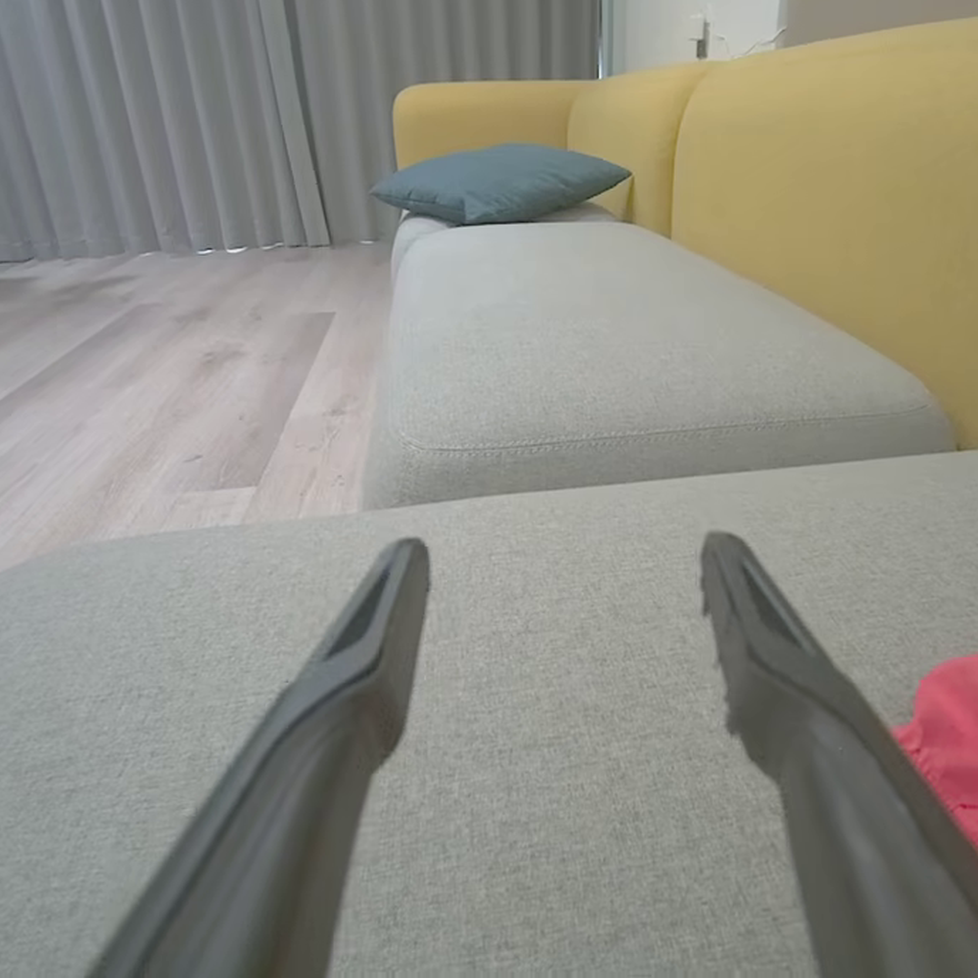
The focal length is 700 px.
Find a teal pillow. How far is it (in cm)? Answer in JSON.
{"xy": [513, 180], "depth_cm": 157.9}
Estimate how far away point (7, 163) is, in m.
3.078
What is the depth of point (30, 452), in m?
1.373
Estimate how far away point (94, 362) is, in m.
1.874
